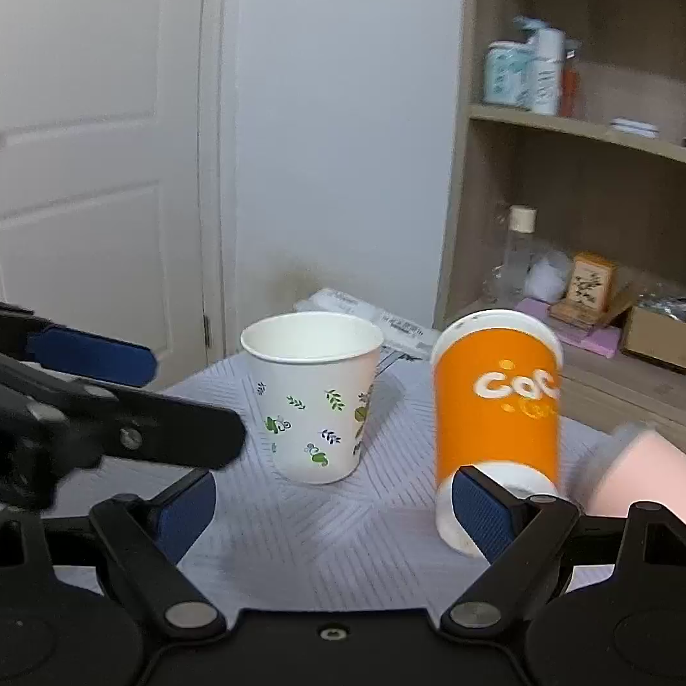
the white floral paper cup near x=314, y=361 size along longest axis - 10 cm
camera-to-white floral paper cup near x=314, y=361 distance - 23 cm
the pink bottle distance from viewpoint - 21 cm
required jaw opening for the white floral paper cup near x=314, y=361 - 6 cm
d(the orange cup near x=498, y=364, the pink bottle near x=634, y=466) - 10 cm
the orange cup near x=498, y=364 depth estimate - 26 cm
